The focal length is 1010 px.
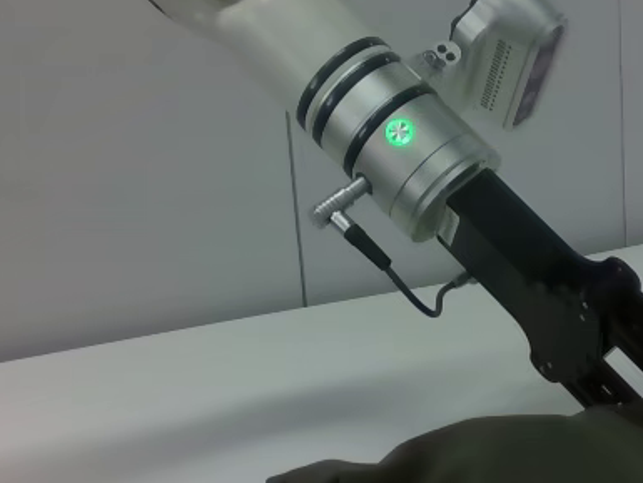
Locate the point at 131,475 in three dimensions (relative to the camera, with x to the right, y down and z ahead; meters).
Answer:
(-0.100, 0.124, 0.545)

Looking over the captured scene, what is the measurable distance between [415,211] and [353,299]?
433mm

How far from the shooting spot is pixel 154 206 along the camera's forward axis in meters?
0.878

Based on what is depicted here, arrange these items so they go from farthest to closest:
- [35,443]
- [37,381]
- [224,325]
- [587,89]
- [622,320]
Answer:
[587,89] > [224,325] > [37,381] > [35,443] > [622,320]

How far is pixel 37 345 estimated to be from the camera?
33.45 inches

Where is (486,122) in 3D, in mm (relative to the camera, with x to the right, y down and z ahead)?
(165, -119, 1005)

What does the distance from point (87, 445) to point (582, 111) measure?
2.172 ft

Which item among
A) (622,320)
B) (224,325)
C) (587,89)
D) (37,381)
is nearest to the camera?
(622,320)

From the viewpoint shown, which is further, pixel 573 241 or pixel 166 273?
pixel 573 241

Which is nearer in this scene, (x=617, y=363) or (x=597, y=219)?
(x=617, y=363)

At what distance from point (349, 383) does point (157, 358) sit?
0.611 feet

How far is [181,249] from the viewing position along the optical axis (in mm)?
891

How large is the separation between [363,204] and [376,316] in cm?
14.0

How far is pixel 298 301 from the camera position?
941 millimetres

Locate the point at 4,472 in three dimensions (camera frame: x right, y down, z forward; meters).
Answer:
(-0.172, 0.126, 0.571)

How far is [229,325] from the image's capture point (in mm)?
876

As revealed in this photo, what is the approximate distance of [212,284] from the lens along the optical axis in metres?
0.906

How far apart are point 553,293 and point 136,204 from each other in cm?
47.8

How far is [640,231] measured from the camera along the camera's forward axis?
110.9 centimetres

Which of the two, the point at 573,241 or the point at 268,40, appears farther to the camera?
the point at 573,241

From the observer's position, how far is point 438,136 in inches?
19.87

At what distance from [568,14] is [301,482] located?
2.511 ft

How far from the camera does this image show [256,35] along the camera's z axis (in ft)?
1.754
